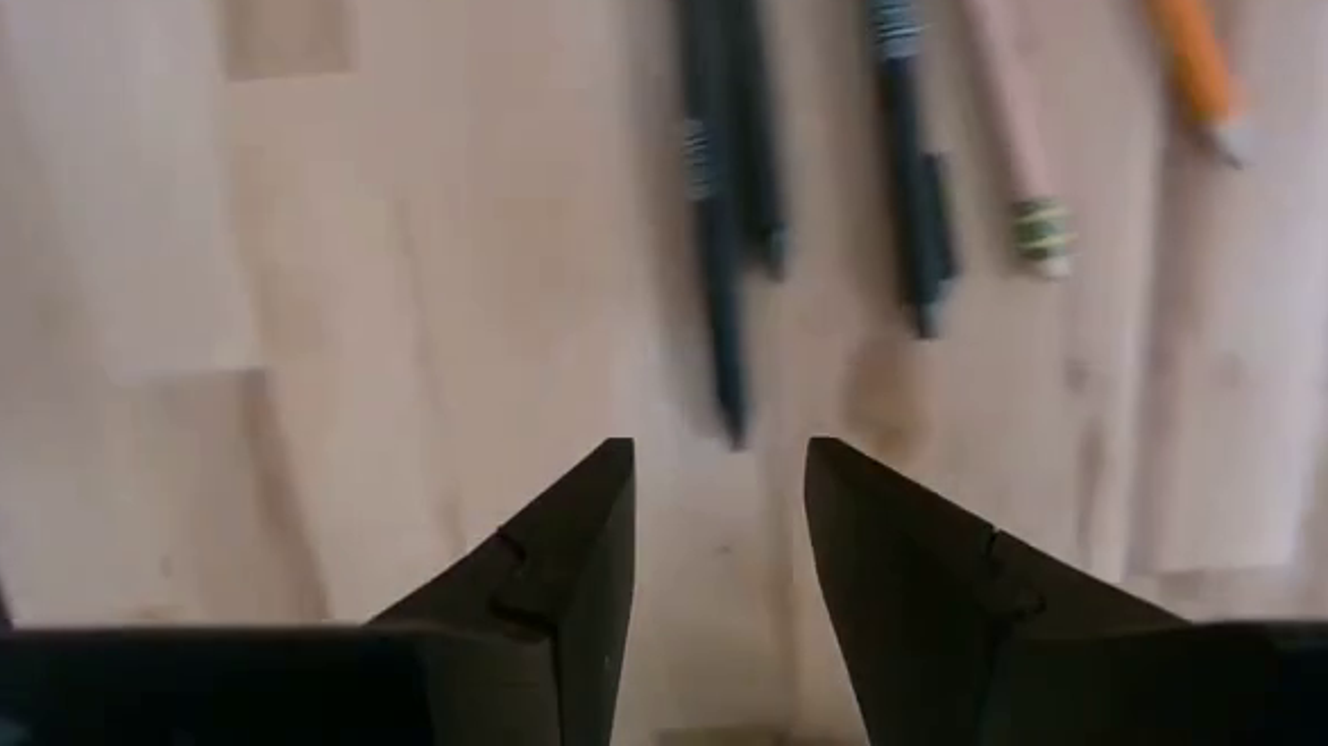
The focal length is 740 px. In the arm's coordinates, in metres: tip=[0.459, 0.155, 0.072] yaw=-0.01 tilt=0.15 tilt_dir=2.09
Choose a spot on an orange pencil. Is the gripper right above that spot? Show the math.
Orange pencil: pixel (1195, 44)
Going straight down, the gripper lands at: (728, 351)
Offset right in the image ≈ 0.100 m
Offset up in the image ≈ 0.070 m
Image right, in the arm's axes = (cos(yaw), sin(yaw)) = (cos(-0.01), sin(-0.01)) = (1.000, -0.010)
Image up, in the arm's axes = (-sin(yaw), cos(yaw)) = (0.010, 1.000)
Move = offset right × image right + offset up × image up = 0.100 × (1.000, -0.010) + 0.070 × (0.010, 1.000) = (0.101, 0.069) m
Target = tip + move = (0.459, 0.155) + (0.101, 0.069) = (0.560, 0.224) m
Length of the move = √(0.101² + 0.069²) = 0.122 m
Lined up (within 0.02 m)? 0.122 ≥ 0.02, so no
